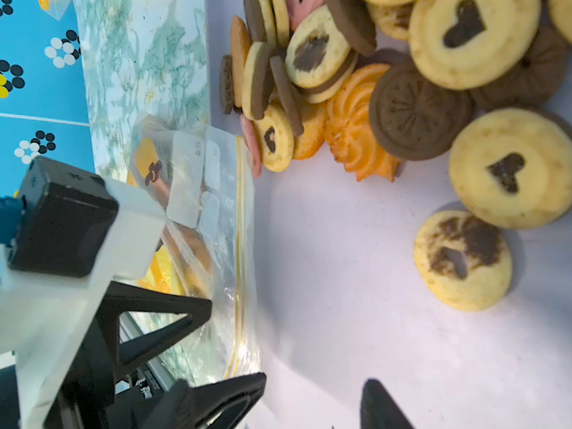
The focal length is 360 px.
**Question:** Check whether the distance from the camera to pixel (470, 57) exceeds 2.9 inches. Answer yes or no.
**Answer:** Yes.

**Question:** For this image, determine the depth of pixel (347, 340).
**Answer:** 6.7 inches.

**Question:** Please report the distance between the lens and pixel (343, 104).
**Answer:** 5.2 inches.

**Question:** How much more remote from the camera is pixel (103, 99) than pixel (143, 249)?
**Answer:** 12.5 inches.

